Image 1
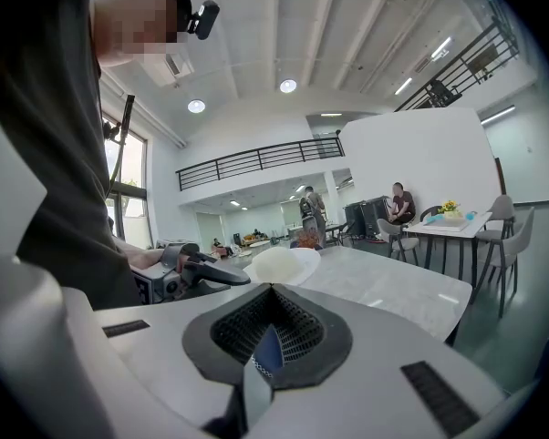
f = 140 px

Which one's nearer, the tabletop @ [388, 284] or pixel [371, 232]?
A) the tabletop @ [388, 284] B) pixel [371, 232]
A)
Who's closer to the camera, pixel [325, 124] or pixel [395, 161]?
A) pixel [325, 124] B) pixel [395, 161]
B)
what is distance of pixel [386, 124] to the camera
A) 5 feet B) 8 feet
B)
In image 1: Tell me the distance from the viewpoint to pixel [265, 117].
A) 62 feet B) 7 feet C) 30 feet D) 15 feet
D)
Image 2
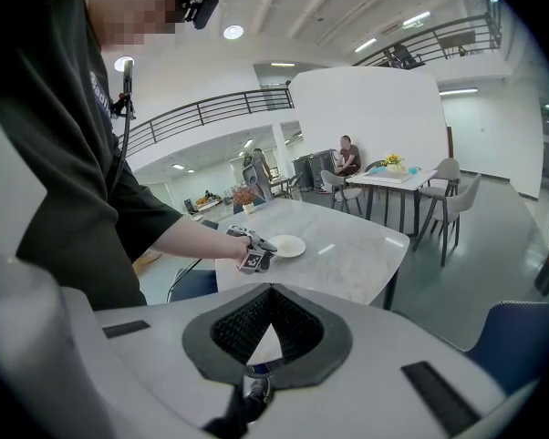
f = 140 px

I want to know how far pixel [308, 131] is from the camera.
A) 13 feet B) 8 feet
A)
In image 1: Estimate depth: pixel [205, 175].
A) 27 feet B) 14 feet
B)
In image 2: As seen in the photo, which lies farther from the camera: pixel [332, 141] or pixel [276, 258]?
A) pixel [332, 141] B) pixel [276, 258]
A)
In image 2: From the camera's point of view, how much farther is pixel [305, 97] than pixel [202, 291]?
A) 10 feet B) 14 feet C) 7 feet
A)
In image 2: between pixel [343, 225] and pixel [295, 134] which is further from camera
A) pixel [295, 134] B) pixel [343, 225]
A)
